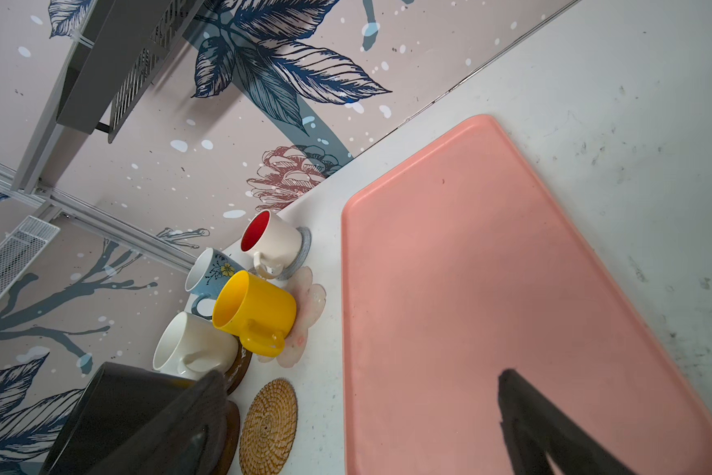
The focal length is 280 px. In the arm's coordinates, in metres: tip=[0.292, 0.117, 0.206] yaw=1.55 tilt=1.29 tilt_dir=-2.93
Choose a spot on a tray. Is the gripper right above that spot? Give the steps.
Tray: pixel (481, 290)
Going straight down, the gripper lands at: (518, 442)
Error right in the picture ≈ 0.009 m, ignoring height (the point only appears left of the landing spot because of the viewpoint)
Error up in the picture ≈ 0.115 m
Picture right, in the arm's axes = (cos(yaw), sin(yaw)) = (cos(1.55), sin(1.55)) = (0.021, 1.000)
Picture up, in the arm's axes = (-sin(yaw), cos(yaw)) = (-1.000, 0.021)
Move = error right × picture right + error up × picture up = 0.009 × (0.021, 1.000) + 0.115 × (-1.000, 0.021) = (-0.115, 0.011) m
Goal = tip + move = (0.292, 0.117) + (-0.115, 0.011) = (0.177, 0.128) m
Distance to move = √((-0.115)² + 0.011²) = 0.116 m
Lined up (within 0.02 m)? 0.116 ≥ 0.02, so no
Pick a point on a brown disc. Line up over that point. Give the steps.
Brown disc: pixel (271, 418)
Going straight down, the gripper lands at: (518, 442)
Error right in the picture ≈ -0.297 m
Error up in the picture ≈ 0.046 m
Picture right, in the arm's axes = (cos(yaw), sin(yaw)) = (cos(1.55), sin(1.55)) = (0.021, 1.000)
Picture up, in the arm's axes = (-sin(yaw), cos(yaw)) = (-1.000, 0.021)
Move = error right × picture right + error up × picture up = -0.297 × (0.021, 1.000) + 0.046 × (-1.000, 0.021) = (-0.052, -0.296) m
Goal = tip + move = (0.292, 0.117) + (-0.052, -0.296) = (0.240, -0.179) m
Distance to move = √((-0.052)² + (-0.296)²) = 0.301 m
Lined up before moving (within 0.02 m)? 0.301 ≥ 0.02, so no
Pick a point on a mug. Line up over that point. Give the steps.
Mug: pixel (195, 349)
Going straight down, the gripper lands at: (518, 442)
Error right in the picture ≈ -0.393 m
Error up in the picture ≈ 0.127 m
Picture right, in the arm's axes = (cos(yaw), sin(yaw)) = (cos(1.55), sin(1.55)) = (0.021, 1.000)
Picture up, in the arm's axes = (-sin(yaw), cos(yaw)) = (-1.000, 0.021)
Move = error right × picture right + error up × picture up = -0.393 × (0.021, 1.000) + 0.127 × (-1.000, 0.021) = (-0.135, -0.390) m
Goal = tip + move = (0.292, 0.117) + (-0.135, -0.390) = (0.157, -0.273) m
Distance to move = √((-0.135)² + (-0.390)²) = 0.413 m
Lined up before moving (within 0.02 m)? 0.413 ≥ 0.02, so no
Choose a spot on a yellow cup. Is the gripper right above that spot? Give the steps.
Yellow cup: pixel (255, 310)
Going straight down, the gripper lands at: (518, 442)
Error right in the picture ≈ -0.266 m
Error up in the picture ≈ 0.149 m
Picture right, in the arm's axes = (cos(yaw), sin(yaw)) = (cos(1.55), sin(1.55)) = (0.021, 1.000)
Picture up, in the arm's axes = (-sin(yaw), cos(yaw)) = (-1.000, 0.021)
Move = error right × picture right + error up × picture up = -0.266 × (0.021, 1.000) + 0.149 × (-1.000, 0.021) = (-0.155, -0.263) m
Goal = tip + move = (0.292, 0.117) + (-0.155, -0.263) = (0.137, -0.146) m
Distance to move = √((-0.155)² + (-0.263)²) = 0.305 m
Lined up (within 0.02 m)? 0.305 ≥ 0.02, so no
